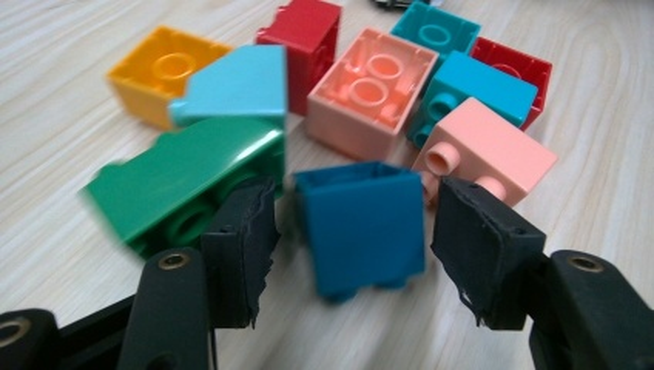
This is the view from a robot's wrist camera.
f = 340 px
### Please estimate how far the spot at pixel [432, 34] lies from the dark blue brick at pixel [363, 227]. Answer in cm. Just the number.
9.8

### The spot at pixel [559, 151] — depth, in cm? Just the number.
14.2

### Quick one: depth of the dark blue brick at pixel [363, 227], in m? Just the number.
0.091

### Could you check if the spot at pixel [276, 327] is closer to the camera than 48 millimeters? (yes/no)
no

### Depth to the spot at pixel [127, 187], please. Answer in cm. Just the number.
8.0

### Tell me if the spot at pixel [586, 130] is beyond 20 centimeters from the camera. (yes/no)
no

